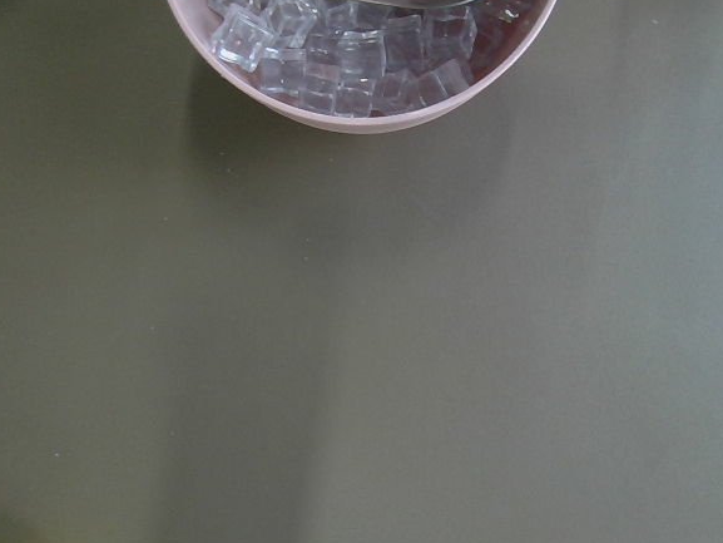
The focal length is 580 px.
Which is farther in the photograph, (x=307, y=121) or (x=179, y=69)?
(x=179, y=69)

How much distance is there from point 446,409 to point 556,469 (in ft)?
0.24

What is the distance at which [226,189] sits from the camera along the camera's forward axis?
0.36m

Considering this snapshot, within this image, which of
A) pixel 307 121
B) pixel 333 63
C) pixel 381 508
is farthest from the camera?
pixel 381 508

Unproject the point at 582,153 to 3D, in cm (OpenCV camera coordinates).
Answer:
(13.7, -7.3, 35.7)

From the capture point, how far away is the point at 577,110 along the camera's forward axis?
1.178 feet

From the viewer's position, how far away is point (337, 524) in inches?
13.64

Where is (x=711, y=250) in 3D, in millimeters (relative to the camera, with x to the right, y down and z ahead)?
(213, -13, 350)

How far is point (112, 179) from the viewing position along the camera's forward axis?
366 mm

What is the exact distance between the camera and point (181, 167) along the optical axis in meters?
0.36

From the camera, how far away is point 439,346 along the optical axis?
35.2 cm

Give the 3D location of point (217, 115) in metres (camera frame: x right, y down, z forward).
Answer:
(-0.091, -0.098, 0.366)

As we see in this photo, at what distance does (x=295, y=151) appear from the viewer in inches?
14.30

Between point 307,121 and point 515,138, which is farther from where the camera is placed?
point 515,138

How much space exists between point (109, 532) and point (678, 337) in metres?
0.36

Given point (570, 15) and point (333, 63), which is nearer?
point (333, 63)

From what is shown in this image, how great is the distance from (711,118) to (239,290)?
31.1cm

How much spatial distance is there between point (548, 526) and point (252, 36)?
323 millimetres

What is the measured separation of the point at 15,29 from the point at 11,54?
0.67 inches

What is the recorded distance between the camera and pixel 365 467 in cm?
34.8

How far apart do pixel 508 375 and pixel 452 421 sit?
0.142ft

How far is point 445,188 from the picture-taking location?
35.8 cm

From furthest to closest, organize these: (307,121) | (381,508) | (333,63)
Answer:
(381,508) > (333,63) > (307,121)
